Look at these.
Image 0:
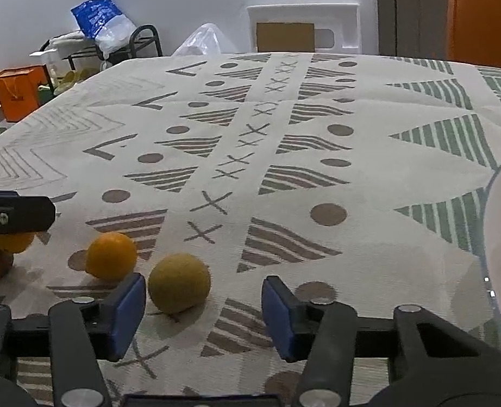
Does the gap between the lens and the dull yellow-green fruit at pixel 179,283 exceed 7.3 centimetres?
Yes.
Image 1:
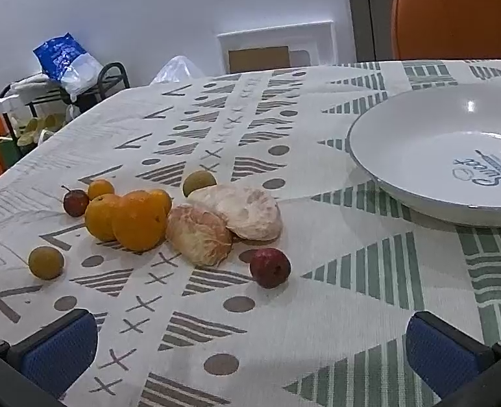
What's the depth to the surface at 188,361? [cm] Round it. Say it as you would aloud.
Twenty-five centimetres.
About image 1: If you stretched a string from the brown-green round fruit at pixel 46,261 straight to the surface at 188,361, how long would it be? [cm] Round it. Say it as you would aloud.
Fifteen centimetres.
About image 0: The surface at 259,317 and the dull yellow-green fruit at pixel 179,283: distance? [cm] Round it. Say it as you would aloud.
Four centimetres.
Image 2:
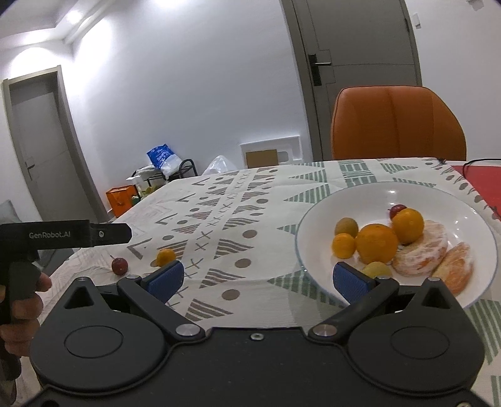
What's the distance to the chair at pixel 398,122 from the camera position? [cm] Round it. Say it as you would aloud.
Sixty-two centimetres.
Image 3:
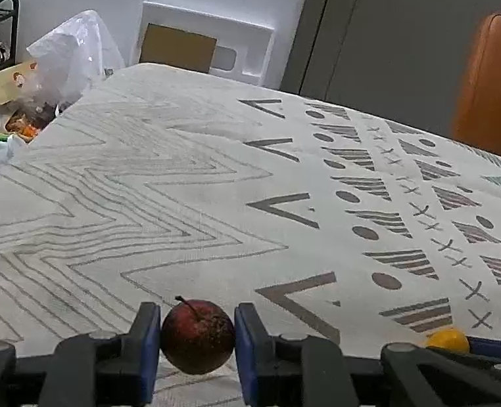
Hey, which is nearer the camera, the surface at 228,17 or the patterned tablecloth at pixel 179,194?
The patterned tablecloth at pixel 179,194.
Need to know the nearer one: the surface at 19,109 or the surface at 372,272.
The surface at 372,272.
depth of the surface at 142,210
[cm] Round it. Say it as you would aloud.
Twenty-six centimetres.
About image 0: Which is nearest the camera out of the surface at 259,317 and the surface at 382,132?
The surface at 259,317.
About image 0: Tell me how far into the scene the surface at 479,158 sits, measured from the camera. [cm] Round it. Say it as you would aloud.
Twenty-three centimetres.
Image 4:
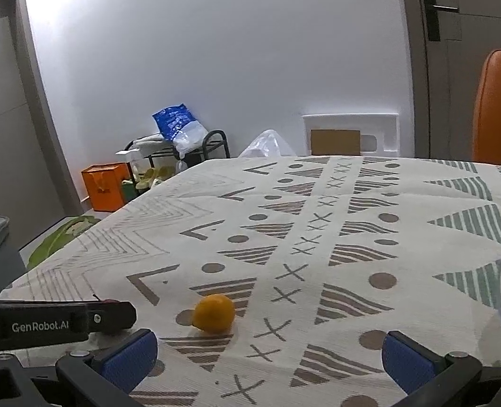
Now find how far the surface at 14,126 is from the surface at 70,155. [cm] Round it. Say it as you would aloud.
Fifty-four centimetres.
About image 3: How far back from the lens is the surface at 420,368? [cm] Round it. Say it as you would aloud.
Nine centimetres.
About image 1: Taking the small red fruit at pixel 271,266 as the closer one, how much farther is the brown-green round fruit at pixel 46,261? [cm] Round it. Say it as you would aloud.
Five centimetres.
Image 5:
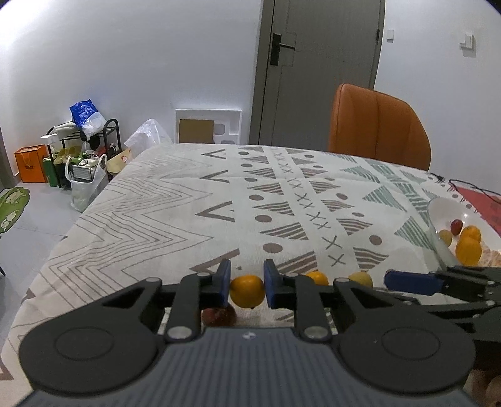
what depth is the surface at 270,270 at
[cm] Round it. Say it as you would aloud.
Twelve centimetres.
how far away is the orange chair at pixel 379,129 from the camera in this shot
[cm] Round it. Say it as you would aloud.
Sixty-nine centimetres.
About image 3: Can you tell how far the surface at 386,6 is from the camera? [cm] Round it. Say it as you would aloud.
One hundred fifty-four centimetres.
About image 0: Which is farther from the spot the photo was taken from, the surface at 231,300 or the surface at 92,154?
The surface at 92,154.
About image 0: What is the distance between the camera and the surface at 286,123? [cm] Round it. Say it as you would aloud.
Twenty-nine centimetres.
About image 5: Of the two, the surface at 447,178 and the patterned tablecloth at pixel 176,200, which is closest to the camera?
The patterned tablecloth at pixel 176,200.
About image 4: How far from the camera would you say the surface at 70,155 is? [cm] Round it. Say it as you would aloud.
Two hundred fifty-four centimetres.
